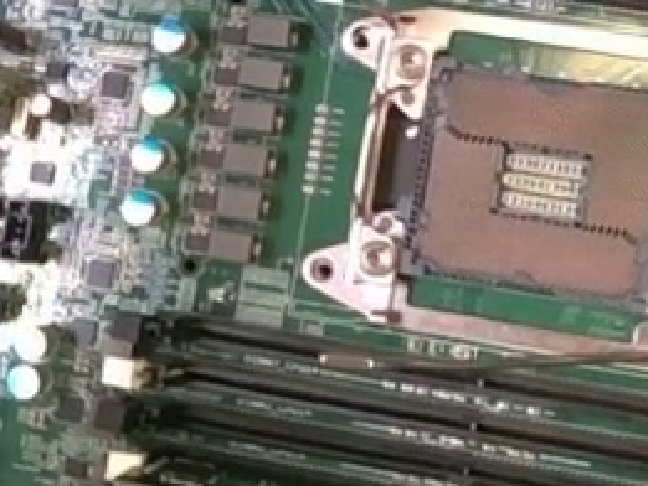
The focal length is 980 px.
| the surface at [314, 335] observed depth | 23 cm. |
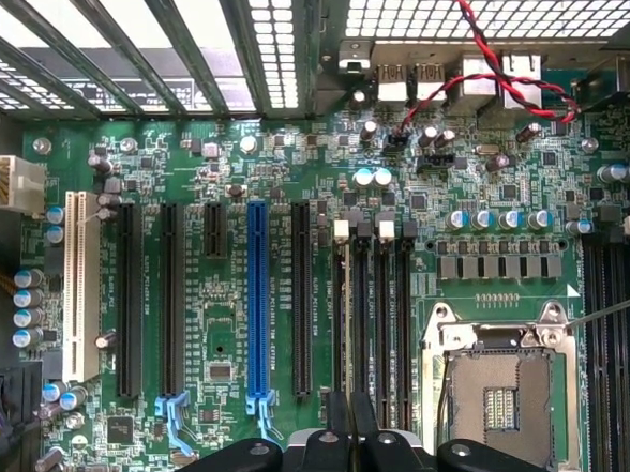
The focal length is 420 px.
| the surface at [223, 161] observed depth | 21 cm. |
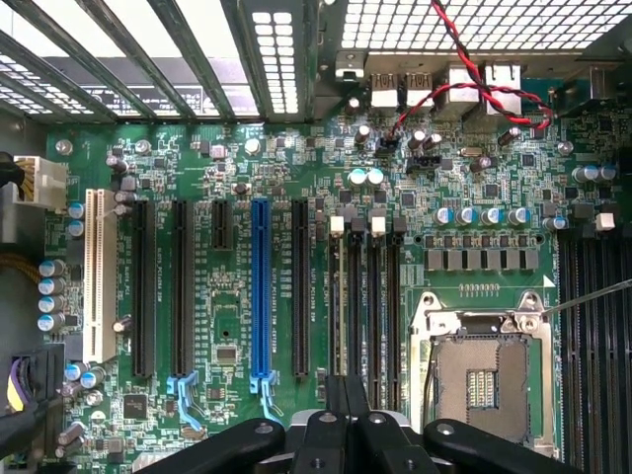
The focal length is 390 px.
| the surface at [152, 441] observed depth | 20 cm. |
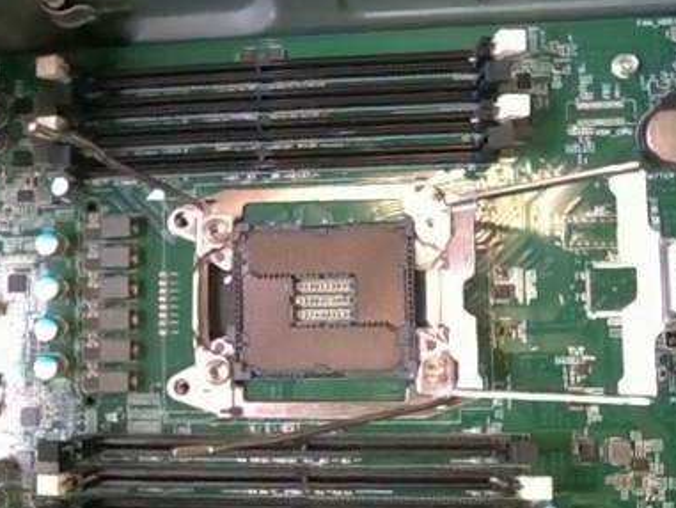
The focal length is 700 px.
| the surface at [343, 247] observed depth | 23 cm. |
